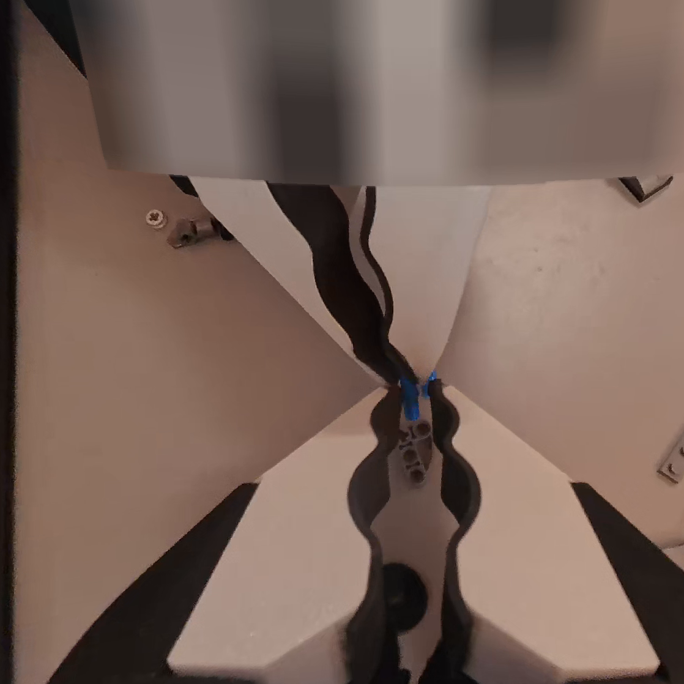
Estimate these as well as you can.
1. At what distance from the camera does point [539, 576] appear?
6.6 cm
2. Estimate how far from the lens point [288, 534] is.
8.0 cm
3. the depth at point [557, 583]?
6.5 cm
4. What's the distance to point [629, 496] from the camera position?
16.1 cm
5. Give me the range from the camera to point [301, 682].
6.0 cm
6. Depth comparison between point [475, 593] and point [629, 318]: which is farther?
point [629, 318]
